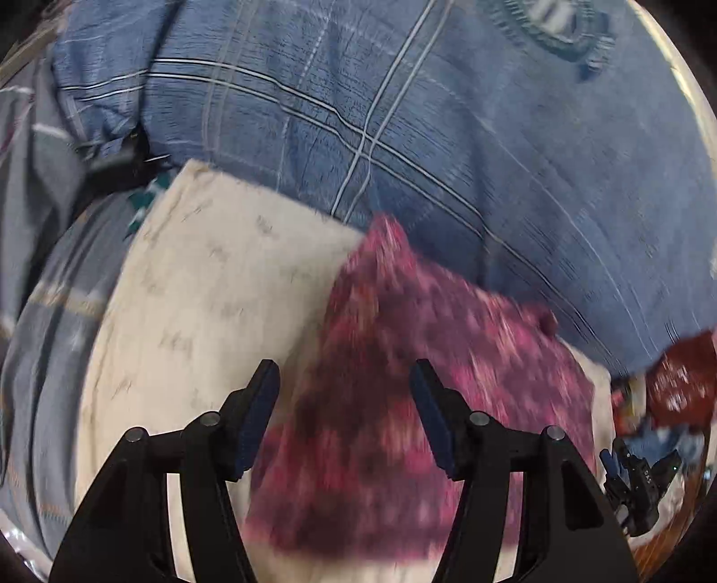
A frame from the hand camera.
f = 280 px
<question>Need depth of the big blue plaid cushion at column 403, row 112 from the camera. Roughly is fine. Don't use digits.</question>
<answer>fifteen centimetres</answer>
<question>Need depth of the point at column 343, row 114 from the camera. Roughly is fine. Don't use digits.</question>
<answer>fifteen centimetres</answer>
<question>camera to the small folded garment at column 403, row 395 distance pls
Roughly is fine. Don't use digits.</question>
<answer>eighteen centimetres</answer>
